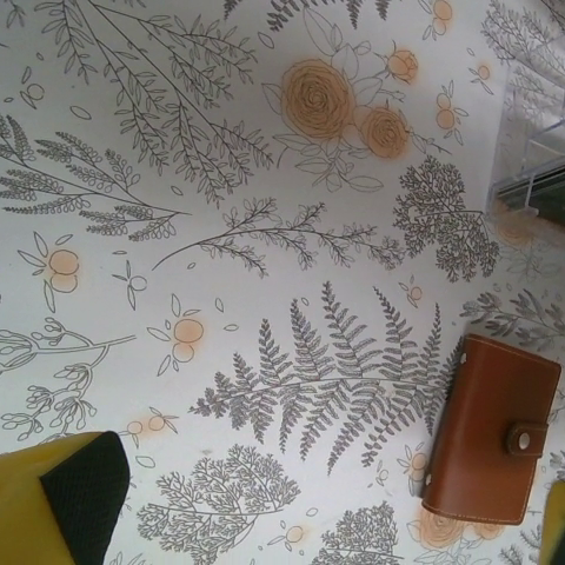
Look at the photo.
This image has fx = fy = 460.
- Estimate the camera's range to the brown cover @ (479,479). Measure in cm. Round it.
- Roughly 27 cm from the viewpoint.
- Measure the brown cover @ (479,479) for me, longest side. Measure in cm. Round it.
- Best guess, 10 cm.
